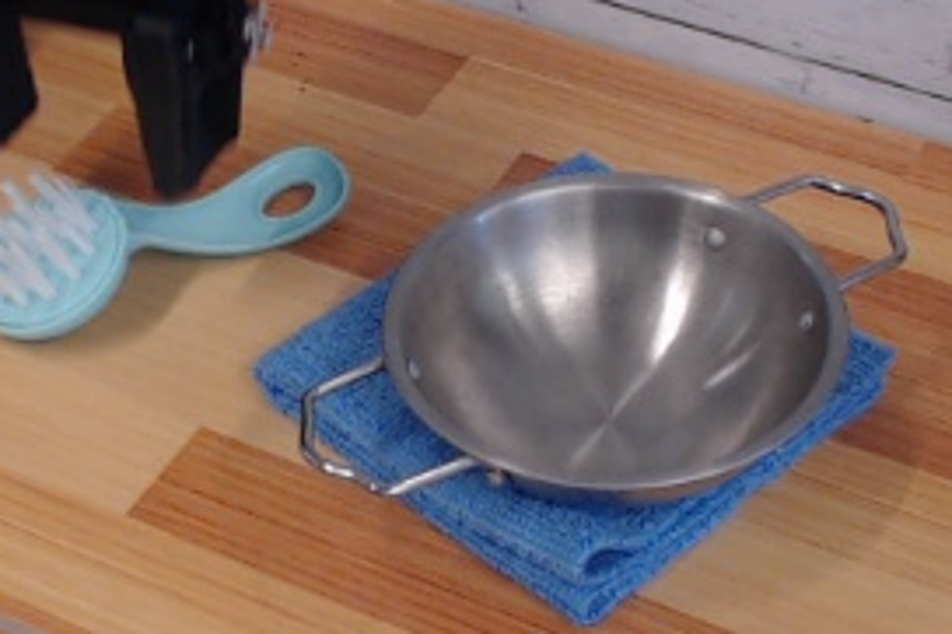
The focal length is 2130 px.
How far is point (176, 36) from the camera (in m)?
0.454
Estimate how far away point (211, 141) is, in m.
0.495
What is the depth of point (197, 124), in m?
0.472
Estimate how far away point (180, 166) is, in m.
0.481
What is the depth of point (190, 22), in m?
0.457
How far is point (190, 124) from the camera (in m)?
0.471
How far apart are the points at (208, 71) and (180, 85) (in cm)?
0.9
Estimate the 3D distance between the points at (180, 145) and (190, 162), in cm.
0.6
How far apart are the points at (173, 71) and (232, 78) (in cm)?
3.0
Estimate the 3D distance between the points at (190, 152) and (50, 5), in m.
0.045
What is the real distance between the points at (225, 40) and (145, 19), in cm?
1.8
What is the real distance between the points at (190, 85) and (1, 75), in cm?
7.1
